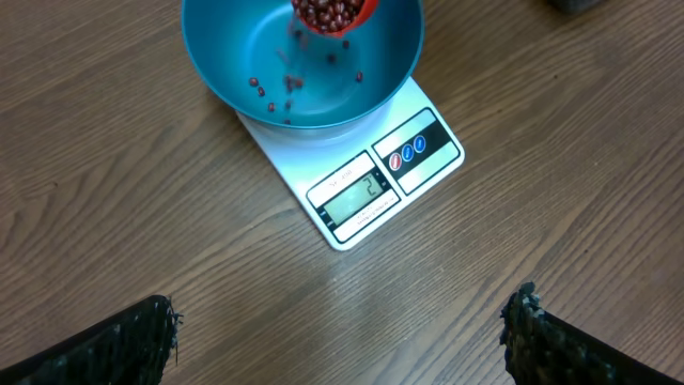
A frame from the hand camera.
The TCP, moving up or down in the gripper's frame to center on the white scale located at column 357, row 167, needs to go 1.7 inches down.
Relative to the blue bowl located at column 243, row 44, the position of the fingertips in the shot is lower.
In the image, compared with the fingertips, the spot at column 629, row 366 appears lower.
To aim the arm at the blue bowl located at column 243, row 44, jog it 3.3 inches to the left and 2.2 inches up.
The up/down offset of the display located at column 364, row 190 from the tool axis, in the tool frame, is 2.4 inches down.
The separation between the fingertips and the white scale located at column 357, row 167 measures 8.6 inches.
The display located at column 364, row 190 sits 8.5 inches from the gripper's fingertips.
